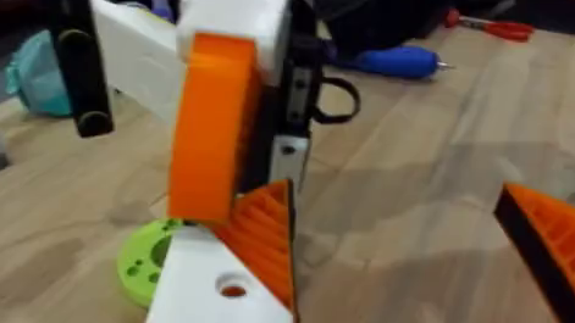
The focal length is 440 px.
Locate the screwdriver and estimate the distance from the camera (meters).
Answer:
[398,63], 0.651 meters

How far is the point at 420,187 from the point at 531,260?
328mm

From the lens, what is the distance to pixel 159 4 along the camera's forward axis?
2.447ft

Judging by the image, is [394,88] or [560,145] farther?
[394,88]

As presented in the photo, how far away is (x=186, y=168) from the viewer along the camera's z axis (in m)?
0.12

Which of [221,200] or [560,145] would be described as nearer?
[221,200]

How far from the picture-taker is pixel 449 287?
35.7cm

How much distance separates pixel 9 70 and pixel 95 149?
0.477ft

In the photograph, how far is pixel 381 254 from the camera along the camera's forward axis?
0.39m

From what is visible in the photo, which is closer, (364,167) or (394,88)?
(364,167)

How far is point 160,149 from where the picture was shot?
513 mm

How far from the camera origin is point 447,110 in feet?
1.96

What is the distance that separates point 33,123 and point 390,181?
1.443ft

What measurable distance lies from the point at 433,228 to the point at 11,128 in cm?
50.4

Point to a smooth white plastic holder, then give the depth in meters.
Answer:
(238, 10), 0.149 meters

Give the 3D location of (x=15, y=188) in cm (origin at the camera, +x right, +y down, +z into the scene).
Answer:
(-27.8, 2.8, 45.5)

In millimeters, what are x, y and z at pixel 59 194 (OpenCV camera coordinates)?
(-229, 33, 446)

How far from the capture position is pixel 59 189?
0.45 m

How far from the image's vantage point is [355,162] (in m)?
0.50
